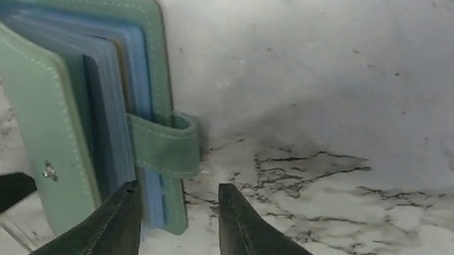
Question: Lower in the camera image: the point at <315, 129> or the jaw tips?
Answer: The jaw tips.

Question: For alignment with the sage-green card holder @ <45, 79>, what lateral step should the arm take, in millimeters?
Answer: Left by 39 millimeters.

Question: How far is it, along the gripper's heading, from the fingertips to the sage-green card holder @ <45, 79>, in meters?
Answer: 0.018 meters.

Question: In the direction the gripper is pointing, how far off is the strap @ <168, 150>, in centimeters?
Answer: 1.8 centimeters.

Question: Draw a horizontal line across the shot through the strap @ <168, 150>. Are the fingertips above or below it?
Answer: Below.

